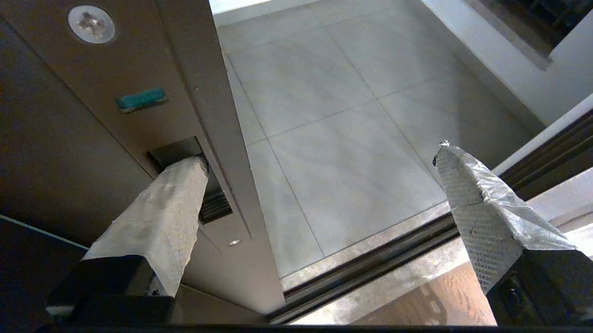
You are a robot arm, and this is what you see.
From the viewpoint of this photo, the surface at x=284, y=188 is 1.31 m away.
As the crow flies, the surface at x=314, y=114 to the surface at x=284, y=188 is 0.43 m.
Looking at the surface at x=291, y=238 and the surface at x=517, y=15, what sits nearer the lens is the surface at x=291, y=238.
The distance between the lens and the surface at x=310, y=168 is 1.36 m.
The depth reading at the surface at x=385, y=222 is 1.29 m.
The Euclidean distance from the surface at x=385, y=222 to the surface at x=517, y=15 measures 1.17 m.
